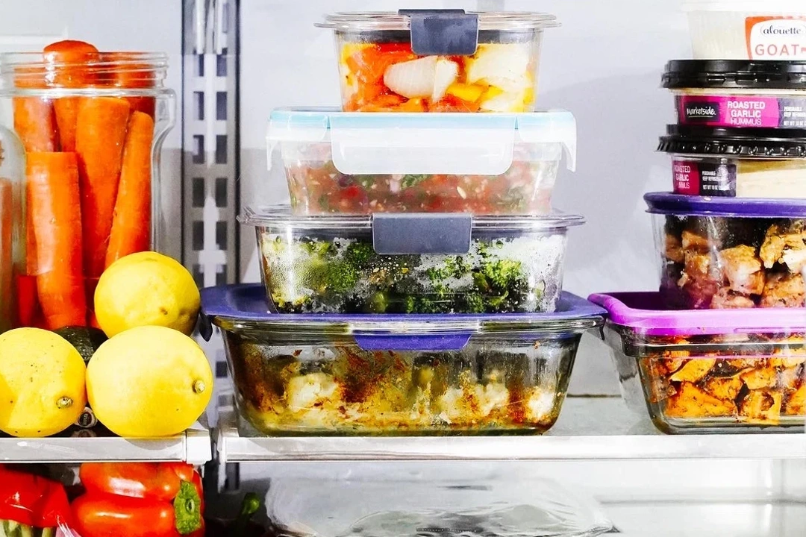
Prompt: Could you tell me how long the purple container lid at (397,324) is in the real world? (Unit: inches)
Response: 8.8

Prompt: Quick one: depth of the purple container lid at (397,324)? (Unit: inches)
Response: 34.2

